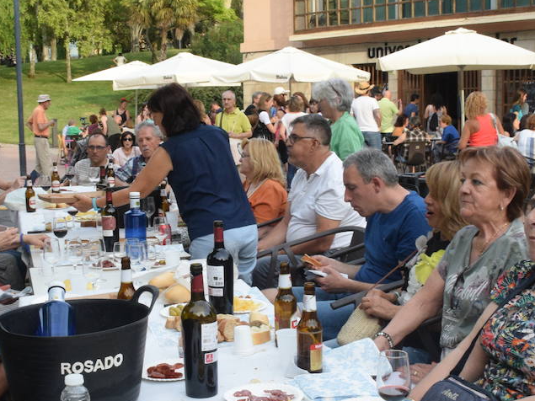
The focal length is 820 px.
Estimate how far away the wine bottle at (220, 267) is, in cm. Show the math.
Endpoints: (220, 220), (220, 314)
Real span ≈ 39.1 cm
Span in pixels = 314 − 220 = 94 px
Depth = focal length × real span ÷ span in pixels = 820 × 39.1 ÷ 94 = 341.1 cm
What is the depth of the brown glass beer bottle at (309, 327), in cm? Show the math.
Endpoints: (310, 282), (310, 373)
Real span ≈ 30.4 cm
Span in pixels = 373 − 282 = 91 px
Depth = focal length × real span ÷ span in pixels = 820 × 30.4 ÷ 91 = 273.9 cm
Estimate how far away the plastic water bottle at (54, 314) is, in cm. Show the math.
Endpoints: (56, 284), (56, 337)
Real span ≈ 15.7 cm
Span in pixels = 337 − 284 = 53 px
Depth = focal length × real span ÷ span in pixels = 820 × 15.7 ÷ 53 = 242.9 cm
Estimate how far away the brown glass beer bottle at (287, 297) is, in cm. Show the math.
Endpoints: (287, 263), (277, 342)
Real span ≈ 32.2 cm
Span in pixels = √((287 − 277)² + (342 − 263)²) = 80 px
Depth = focal length × real span ÷ span in pixels = 820 × 32.2 ÷ 80 = 330.1 cm
